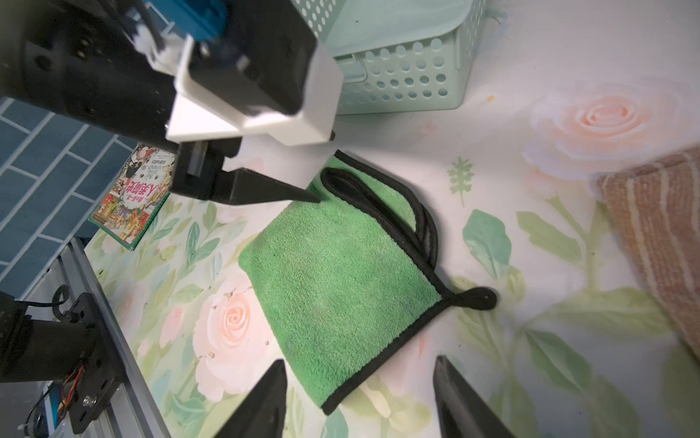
pixel [384, 129] distance to camera = 275 mm
estimated 3D distance, pixel [112, 404] to pixel [201, 406] = 144 mm
range to pixel [160, 204] = 408 mm
camera depth of pixel [112, 404] = 281 mm
